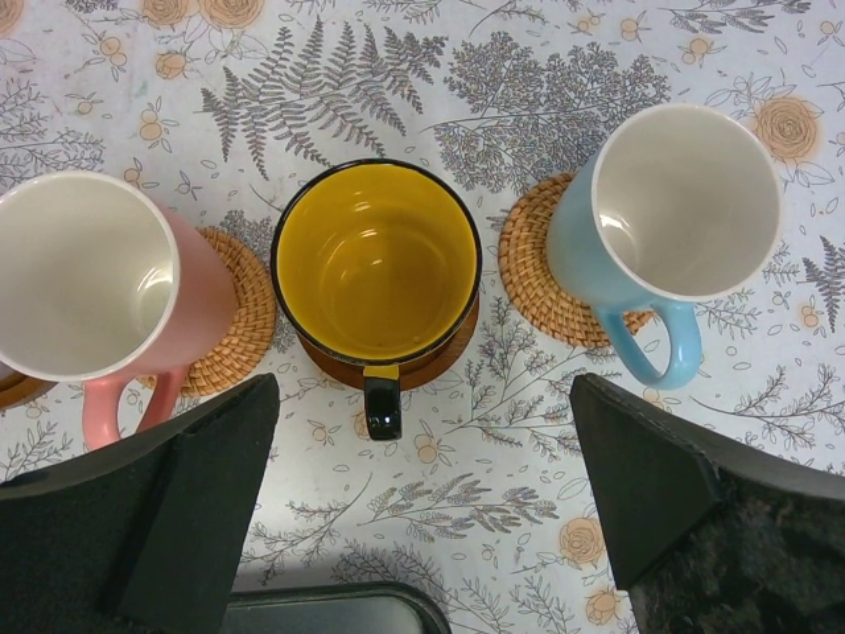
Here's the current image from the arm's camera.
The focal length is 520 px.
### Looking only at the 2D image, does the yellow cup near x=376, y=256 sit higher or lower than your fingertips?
In the 2D image, the yellow cup near x=376, y=256 appears higher than the fingertips.

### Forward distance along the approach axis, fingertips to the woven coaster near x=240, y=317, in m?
0.111 m in the pointing direction.

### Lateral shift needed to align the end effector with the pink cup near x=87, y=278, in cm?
About 16.6 cm left.

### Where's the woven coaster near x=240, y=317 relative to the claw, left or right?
From what I can see, left.

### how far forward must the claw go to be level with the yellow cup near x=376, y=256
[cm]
Around 14.1 cm to go.

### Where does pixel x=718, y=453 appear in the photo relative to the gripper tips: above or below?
Pixel x=718, y=453 appears below the gripper tips in the photo.

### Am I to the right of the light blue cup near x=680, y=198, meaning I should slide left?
no

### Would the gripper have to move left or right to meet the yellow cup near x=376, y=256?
That's left.

